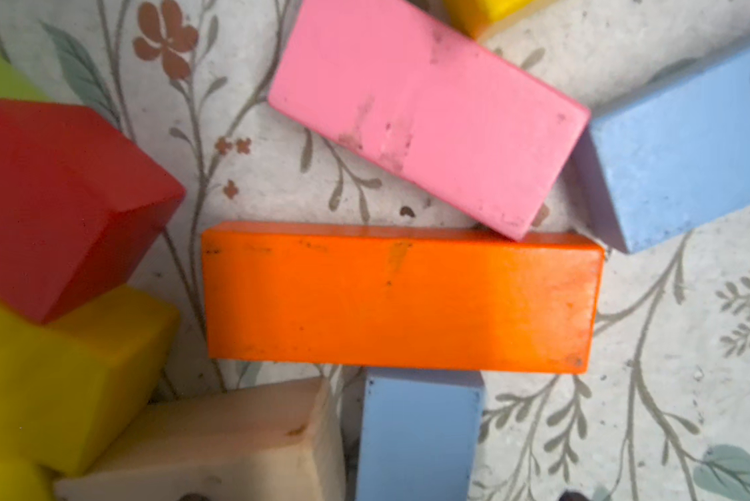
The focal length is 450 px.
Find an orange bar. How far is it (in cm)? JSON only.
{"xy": [399, 297], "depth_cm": 10.2}
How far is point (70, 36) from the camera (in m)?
0.10
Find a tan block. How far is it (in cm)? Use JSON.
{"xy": [227, 469], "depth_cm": 9.3}
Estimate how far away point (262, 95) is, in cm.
10.3
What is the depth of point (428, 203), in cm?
11.0
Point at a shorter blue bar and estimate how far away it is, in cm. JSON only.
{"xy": [414, 475], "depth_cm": 11.3}
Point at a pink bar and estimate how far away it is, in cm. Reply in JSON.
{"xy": [422, 101], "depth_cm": 9.1}
